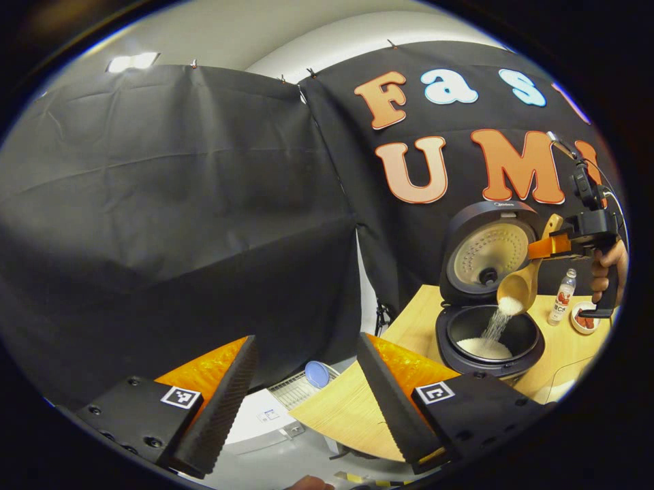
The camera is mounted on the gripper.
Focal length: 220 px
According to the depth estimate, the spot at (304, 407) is 35.3 centimeters from the camera.
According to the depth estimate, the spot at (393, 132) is 84.4 centimeters from the camera.
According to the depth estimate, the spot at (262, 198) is 75.0 centimeters from the camera.
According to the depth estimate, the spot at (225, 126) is 63.2 centimeters from the camera.
